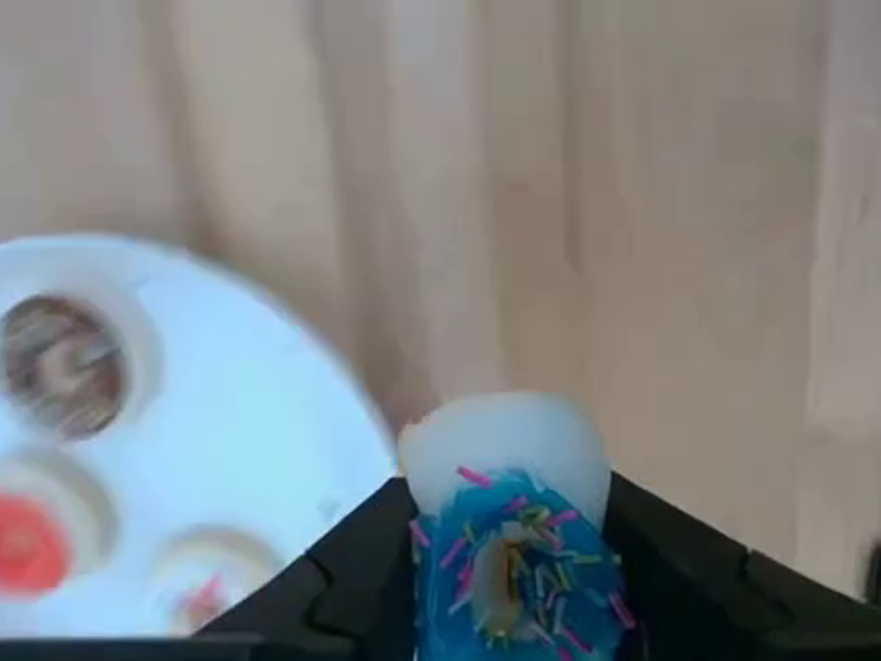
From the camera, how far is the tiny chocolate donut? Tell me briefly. Its depth is about 202 mm.
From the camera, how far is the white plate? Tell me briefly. Its depth is about 224 mm.
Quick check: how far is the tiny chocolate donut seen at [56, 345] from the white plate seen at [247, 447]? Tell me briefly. roughly 67 mm
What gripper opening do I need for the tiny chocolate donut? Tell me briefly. It's about 45 mm across.
